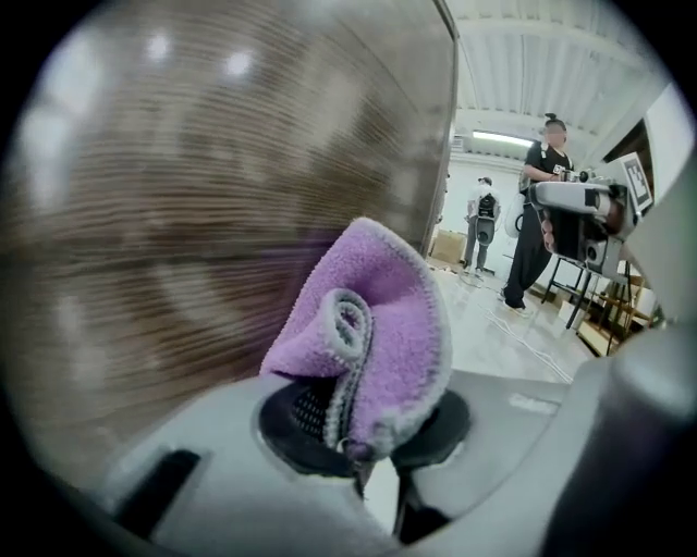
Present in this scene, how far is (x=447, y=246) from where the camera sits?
131.53 inches

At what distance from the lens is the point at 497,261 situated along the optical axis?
3.081 m

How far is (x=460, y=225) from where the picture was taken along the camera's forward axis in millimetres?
3546

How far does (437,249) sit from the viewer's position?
3471 millimetres

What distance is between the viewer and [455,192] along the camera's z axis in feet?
11.291

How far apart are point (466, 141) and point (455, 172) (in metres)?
0.807

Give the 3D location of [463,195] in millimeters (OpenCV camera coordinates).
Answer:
(2689, -1967, 3352)

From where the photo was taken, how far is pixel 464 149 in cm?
279.7

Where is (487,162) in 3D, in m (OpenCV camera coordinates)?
(3.107, -2.627, 2.724)

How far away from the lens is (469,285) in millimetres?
1681

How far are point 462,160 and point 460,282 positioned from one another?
346.5cm

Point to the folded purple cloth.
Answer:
(375, 333)

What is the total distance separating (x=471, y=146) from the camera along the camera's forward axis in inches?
110.06
